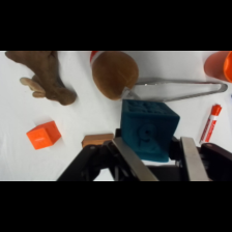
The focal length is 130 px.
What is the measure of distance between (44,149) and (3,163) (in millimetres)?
163

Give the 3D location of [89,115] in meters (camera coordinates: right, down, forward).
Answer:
(-0.077, -0.006, 0.358)

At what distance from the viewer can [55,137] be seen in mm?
354

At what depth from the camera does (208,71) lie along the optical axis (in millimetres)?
292

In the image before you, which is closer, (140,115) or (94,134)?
(140,115)

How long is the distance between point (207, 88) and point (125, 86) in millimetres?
221

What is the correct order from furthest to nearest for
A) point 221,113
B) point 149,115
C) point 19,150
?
point 19,150 > point 221,113 > point 149,115

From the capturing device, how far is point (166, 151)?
12.9cm

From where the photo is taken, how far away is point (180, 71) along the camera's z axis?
31.1 centimetres

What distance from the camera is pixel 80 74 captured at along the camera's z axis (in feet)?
1.067

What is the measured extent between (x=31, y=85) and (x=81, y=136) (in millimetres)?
183

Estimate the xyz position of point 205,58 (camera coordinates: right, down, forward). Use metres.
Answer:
(0.213, -0.141, 0.299)

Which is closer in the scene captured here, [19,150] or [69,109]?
[69,109]

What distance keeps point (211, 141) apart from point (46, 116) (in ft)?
1.600

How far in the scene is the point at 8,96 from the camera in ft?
1.151

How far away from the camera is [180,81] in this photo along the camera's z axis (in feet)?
1.038

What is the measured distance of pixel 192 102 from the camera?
33.3cm

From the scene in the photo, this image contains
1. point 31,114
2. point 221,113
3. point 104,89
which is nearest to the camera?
point 104,89

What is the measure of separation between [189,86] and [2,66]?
0.484 metres

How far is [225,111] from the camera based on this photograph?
0.335m

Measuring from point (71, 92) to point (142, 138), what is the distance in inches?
9.87

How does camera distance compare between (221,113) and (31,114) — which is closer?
(221,113)

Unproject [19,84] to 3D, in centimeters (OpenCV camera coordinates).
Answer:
(-26.3, -9.0, 33.9)
